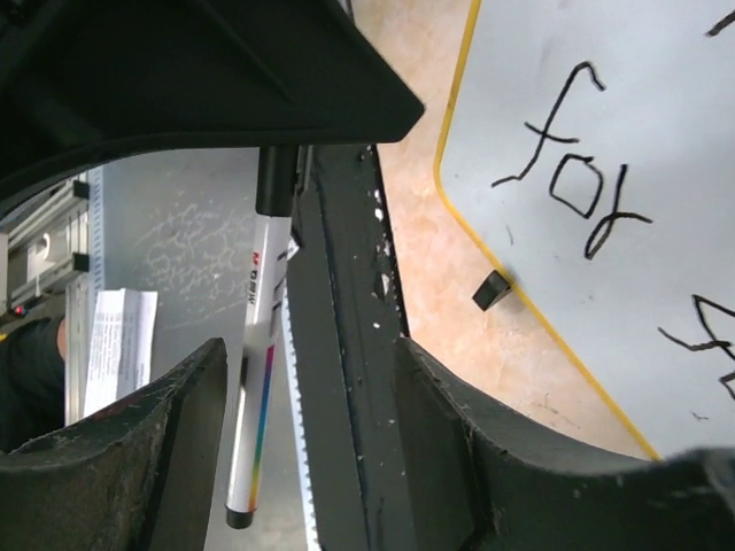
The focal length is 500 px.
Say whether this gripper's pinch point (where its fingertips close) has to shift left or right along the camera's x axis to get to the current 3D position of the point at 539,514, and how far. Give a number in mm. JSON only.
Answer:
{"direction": "right", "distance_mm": 34}

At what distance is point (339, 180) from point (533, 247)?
0.708 feet

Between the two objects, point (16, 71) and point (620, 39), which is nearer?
point (16, 71)

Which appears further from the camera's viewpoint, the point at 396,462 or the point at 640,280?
the point at 396,462

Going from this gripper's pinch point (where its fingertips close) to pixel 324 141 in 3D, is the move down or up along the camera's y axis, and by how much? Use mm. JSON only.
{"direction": "up", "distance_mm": 56}

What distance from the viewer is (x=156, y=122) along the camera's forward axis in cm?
10.7

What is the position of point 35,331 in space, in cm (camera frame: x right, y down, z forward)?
(-59.3, 9.9, 83.3)

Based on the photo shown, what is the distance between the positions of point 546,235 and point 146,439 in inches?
9.90

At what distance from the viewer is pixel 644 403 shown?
26.6cm

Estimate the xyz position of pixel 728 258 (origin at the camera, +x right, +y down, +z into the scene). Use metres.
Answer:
(0.135, -0.006, 0.197)

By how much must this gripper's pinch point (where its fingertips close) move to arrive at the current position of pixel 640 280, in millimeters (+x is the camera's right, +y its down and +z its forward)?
(141, -19, 90)

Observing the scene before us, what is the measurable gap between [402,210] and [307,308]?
0.414 ft

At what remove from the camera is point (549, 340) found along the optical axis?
0.34 m

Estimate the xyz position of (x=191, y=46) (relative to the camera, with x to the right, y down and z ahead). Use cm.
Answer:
(-4.0, -5.2, 10.9)

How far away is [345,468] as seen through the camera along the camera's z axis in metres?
0.41

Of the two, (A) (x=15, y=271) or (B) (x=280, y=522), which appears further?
(A) (x=15, y=271)

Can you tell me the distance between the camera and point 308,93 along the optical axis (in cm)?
12.3

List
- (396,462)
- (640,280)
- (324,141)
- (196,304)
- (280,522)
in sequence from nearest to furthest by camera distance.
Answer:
(324,141)
(640,280)
(396,462)
(280,522)
(196,304)

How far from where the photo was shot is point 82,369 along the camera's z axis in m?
0.71

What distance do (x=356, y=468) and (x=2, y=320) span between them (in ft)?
2.64

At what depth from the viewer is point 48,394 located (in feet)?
2.76

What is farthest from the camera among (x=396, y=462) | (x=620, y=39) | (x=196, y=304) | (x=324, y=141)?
(x=196, y=304)

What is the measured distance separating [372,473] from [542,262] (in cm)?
22.1

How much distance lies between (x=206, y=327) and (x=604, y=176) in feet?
1.42

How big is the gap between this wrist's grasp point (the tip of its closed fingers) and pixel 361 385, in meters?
0.28

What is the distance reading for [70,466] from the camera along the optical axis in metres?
0.06

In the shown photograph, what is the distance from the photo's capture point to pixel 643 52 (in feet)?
0.64
